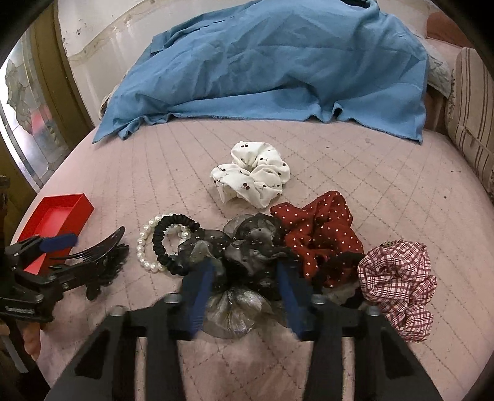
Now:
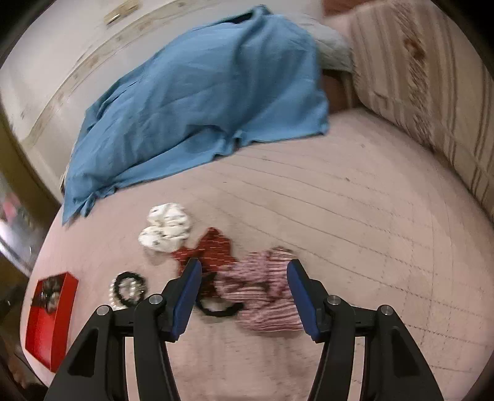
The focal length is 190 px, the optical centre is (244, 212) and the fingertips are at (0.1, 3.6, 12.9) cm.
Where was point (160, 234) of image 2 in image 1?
[250, 177]
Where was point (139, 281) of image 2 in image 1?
[194, 234]
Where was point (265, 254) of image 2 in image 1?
[415, 248]
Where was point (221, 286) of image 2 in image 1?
[364, 276]
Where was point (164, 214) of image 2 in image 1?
[258, 154]
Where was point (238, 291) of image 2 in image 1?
[388, 287]
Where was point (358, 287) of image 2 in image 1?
[450, 308]
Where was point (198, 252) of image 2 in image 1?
[316, 219]
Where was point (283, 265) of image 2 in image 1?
[427, 265]
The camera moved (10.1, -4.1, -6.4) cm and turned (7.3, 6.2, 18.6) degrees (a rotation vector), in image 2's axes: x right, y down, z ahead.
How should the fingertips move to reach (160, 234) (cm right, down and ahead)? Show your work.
In image 1: (250, 177)
Lens distortion: too large to triangulate
Depth ≈ 26.1 cm
Right of the camera ≈ -12.4 cm
Down from the camera ≈ 3.2 cm
From the fingertips = (right, down, depth) - fingertips = (-12.4, 3.2, 26.1) - (0.1, 3.6, 12.9) = (-12.5, -0.4, 13.2) cm
Between the fingers? no
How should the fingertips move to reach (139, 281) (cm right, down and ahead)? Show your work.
In image 1: (194, 234)
Lens distortion: too large to triangulate
Depth ≈ 23.7 cm
Right of the camera ≈ -15.5 cm
Down from the camera ≈ 10.2 cm
From the fingertips = (right, down, depth) - fingertips = (-15.5, 10.2, 23.7) - (0.1, 3.6, 12.9) = (-15.6, 6.6, 10.8) cm
Between the fingers? no
